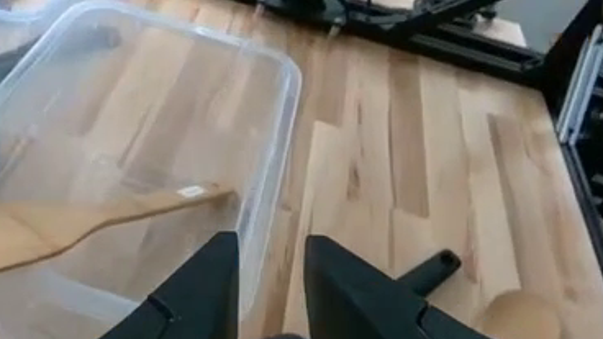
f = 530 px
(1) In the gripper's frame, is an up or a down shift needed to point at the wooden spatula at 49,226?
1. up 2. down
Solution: 2. down
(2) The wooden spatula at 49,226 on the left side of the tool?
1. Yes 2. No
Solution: 1. Yes
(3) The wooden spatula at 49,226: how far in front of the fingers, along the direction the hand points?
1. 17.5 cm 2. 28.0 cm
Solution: 1. 17.5 cm
